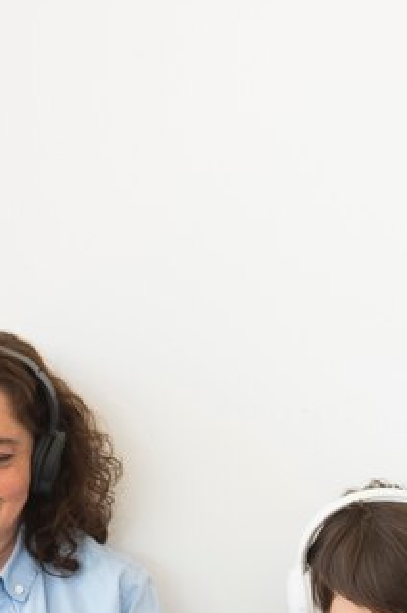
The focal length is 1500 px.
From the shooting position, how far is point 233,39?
1935mm

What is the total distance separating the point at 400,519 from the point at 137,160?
58 cm

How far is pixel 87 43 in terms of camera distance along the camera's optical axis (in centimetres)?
195

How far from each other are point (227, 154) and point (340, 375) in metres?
0.32

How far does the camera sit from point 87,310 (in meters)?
1.95

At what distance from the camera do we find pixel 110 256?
1.94 meters

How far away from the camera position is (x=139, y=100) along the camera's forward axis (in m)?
1.94

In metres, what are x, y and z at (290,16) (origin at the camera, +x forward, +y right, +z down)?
(1.93, 0.11, -0.37)

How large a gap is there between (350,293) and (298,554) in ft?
1.16

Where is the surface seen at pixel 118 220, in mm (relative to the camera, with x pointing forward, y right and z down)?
(1944, -110, -111)

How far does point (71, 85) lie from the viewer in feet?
6.40

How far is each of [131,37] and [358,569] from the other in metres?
0.74

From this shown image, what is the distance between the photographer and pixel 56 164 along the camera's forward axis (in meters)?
1.95

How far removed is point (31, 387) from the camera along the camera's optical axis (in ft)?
5.97

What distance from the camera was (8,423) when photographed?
1785mm

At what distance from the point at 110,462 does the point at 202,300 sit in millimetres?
241

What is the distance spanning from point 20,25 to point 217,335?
473 mm

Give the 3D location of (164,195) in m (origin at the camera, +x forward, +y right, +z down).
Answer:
(1.94, -0.05, -0.14)
